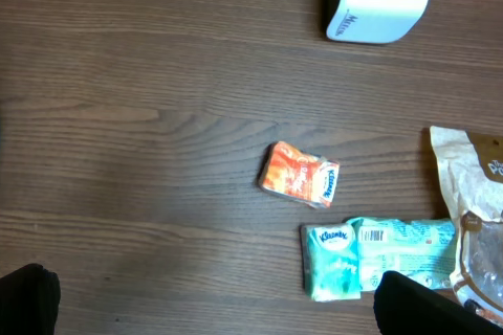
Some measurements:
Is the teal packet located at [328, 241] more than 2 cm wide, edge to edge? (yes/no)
yes
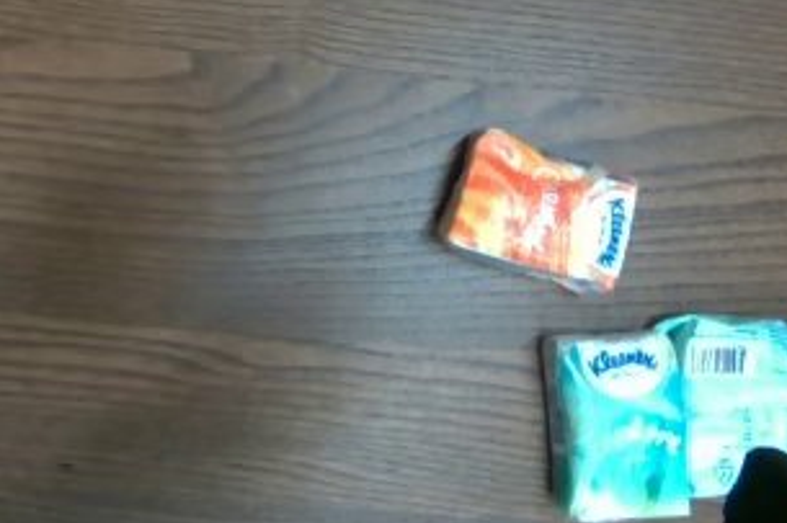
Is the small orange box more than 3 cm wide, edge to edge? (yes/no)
yes
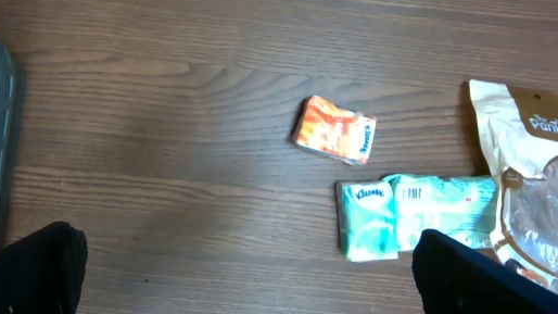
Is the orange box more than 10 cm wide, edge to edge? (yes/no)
no
